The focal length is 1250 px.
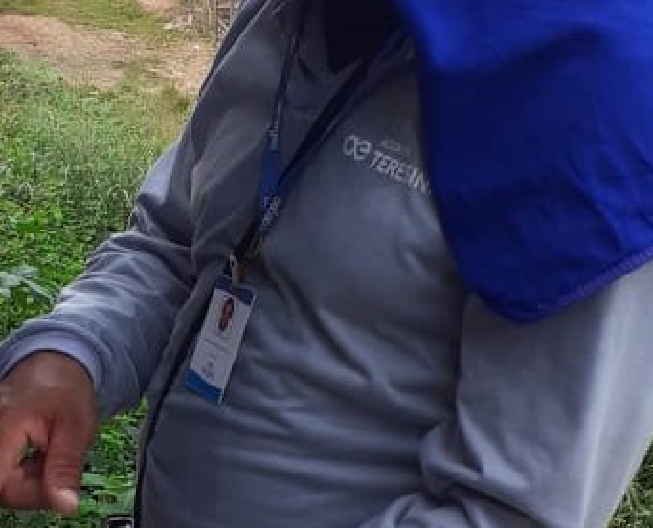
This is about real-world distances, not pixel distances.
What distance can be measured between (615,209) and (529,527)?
26 centimetres

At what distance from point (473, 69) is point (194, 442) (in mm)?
501

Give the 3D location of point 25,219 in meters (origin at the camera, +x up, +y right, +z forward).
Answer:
(0.23, -1.54, 6.30)

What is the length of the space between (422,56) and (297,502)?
45cm

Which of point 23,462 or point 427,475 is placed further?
point 23,462

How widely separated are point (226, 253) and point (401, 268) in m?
0.27

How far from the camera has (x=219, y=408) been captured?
1252 mm

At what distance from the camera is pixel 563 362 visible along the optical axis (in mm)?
990

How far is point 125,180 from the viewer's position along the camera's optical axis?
8189 millimetres

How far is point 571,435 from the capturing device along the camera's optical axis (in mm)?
991

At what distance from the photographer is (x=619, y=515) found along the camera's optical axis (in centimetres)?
452

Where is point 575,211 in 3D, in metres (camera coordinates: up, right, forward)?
(0.04, 0.19, 0.96)

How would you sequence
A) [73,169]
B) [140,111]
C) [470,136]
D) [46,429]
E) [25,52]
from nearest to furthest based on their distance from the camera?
1. [470,136]
2. [46,429]
3. [73,169]
4. [140,111]
5. [25,52]

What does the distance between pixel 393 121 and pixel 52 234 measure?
18.8 ft

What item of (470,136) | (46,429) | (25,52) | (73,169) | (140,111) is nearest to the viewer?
(470,136)

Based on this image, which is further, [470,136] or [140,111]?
[140,111]

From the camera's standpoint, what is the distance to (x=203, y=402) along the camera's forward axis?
127 centimetres

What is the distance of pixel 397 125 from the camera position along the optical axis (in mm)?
1126

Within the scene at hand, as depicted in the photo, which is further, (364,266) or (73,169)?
(73,169)

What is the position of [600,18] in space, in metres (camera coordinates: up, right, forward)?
(0.19, 0.21, 0.98)

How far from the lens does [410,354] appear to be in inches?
44.3

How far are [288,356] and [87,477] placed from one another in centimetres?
305

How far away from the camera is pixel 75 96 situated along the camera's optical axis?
12474 mm
